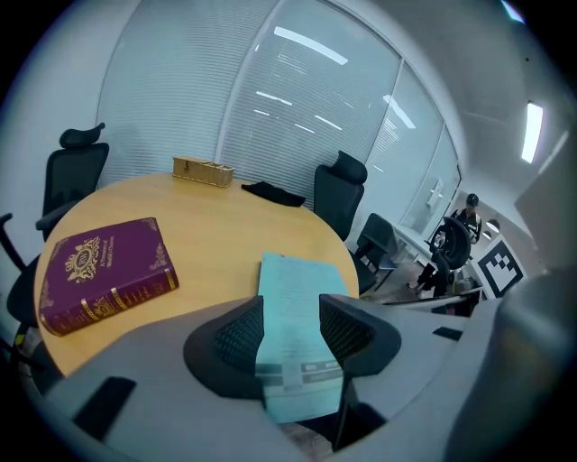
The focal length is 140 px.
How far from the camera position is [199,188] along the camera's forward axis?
19.87 inches

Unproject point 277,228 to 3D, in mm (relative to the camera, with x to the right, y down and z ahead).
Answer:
(-37, -5, 431)

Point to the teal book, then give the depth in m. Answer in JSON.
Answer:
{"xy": [293, 280], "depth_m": 0.227}

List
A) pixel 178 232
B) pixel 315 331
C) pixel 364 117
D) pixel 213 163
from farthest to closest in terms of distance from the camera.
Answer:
1. pixel 364 117
2. pixel 213 163
3. pixel 178 232
4. pixel 315 331

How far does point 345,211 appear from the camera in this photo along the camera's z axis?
99.3 centimetres

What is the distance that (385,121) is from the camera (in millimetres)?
799

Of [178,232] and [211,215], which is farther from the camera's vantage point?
[211,215]

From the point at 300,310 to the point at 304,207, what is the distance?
1.972 feet

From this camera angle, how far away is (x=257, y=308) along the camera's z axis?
0.272ft

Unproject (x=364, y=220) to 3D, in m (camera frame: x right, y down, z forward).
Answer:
(0.795, -0.103, 1.322)

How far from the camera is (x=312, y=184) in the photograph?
3.230ft

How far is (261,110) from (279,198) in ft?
1.851

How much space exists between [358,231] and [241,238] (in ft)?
4.471

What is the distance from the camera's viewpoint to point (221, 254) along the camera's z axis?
25.9 cm

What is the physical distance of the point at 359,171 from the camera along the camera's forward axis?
86.9 centimetres

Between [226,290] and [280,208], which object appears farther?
[280,208]

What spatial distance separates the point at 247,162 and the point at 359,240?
120.1cm

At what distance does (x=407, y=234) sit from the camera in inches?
48.40
